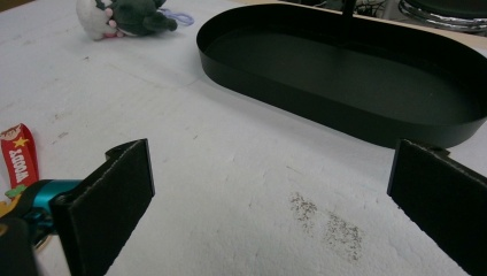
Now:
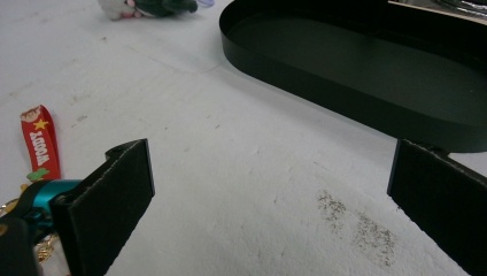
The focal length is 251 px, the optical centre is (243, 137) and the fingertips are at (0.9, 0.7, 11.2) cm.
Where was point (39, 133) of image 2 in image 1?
[19, 150]
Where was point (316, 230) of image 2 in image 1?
[289, 230]
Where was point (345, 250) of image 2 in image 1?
[315, 247]
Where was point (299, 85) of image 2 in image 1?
[272, 95]
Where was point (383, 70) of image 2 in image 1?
[352, 79]
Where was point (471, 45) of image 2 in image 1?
[431, 53]
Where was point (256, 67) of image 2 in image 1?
[233, 80]
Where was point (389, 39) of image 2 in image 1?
[358, 50]
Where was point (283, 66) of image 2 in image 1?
[256, 77]
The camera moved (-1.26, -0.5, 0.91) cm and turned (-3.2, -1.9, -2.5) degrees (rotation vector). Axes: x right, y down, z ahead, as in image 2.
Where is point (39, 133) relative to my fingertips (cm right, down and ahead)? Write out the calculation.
Same point in image 1: (19, 150)
Lens distortion: small
Corrected for the turn = (19, 150) rotated by (3.2, 1.9, 2.5) degrees = (34, 126)
Disparity in y = 126 - 133 = -7 px, too small to triangulate
Depth ≈ 20.1 cm
Right of the camera ≈ -16.5 cm
Down from the camera ≈ -0.4 cm
From the fingertips = (right, down, depth) - fingertips = (-16.5, -0.4, 20.1) - (0.9, 0.7, 11.2) = (-17.4, -1.1, 8.9) cm
Between the fingers? no
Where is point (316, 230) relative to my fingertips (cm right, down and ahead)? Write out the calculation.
Same point in image 1: (289, 230)
Lens distortion: small
Corrected for the turn = (289, 230) rotated by (3.2, 1.9, 2.5) degrees = (293, 217)
Disparity in x = 293 - 316 = -23 px
Pixels from centre = 293 - 243 = 50 px
Depth = (focal length × move right - pixels from centre × move ahead) / disparity = (251 × (-1.26) - 50 × 0.91) / (-23) = (-316.26 - 45.5) / (-23) = -361.76 / (-23) = 15.7 cm
Right of the camera = (x - centre x) × depth / focal length = (316 - 243) × 15.7 / 251 = 4.6 cm
Down from the camera = (y - centre y) × depth / focal length = (230 - 137) × 15.7 / 251 = 5.8 cm
From the fingertips = (right, down, depth) - fingertips = (4.6, 5.8, 15.7) - (0.9, 0.7, 11.2) = (3.7, 5.1, 4.5) cm
Between the fingers? no
